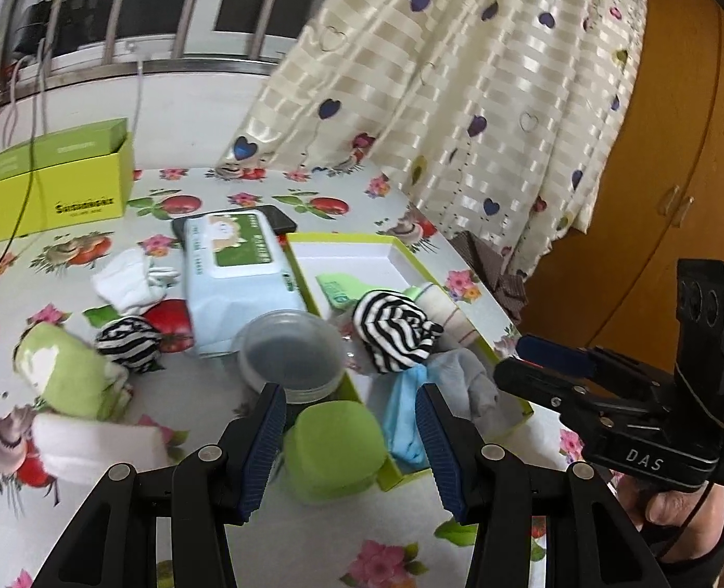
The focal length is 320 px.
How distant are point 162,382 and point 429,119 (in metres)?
0.686

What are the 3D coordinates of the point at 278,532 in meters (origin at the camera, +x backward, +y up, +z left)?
(-0.152, -0.146, 0.050)

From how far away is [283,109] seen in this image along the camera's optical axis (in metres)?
0.491

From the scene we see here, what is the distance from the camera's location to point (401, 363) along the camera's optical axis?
0.757ft

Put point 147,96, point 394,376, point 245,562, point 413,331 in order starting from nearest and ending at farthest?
point 245,562 < point 413,331 < point 394,376 < point 147,96

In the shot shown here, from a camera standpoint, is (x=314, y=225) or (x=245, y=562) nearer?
(x=245, y=562)

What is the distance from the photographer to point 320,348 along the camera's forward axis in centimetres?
20.8

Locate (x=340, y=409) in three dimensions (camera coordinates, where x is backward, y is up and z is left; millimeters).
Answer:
(-171, -64, 12)

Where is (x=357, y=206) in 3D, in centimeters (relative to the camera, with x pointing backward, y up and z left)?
(-54.6, 15.3, 0.7)

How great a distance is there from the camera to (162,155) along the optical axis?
18.53 inches

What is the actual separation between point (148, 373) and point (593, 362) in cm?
32.5

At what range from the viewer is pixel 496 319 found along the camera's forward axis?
0.378 metres

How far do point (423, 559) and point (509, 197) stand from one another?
83.9cm

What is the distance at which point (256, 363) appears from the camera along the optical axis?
18.2cm

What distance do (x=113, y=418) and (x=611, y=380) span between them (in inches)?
13.25

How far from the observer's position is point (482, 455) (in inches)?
2.90

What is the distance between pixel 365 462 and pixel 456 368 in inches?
4.60

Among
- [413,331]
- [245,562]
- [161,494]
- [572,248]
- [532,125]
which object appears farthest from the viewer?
[572,248]

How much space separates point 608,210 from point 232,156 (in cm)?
100.9

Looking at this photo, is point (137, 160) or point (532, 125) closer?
point (137, 160)

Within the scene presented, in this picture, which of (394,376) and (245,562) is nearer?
(245,562)

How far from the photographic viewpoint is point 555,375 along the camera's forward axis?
0.140m

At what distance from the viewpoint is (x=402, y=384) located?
8.94 inches
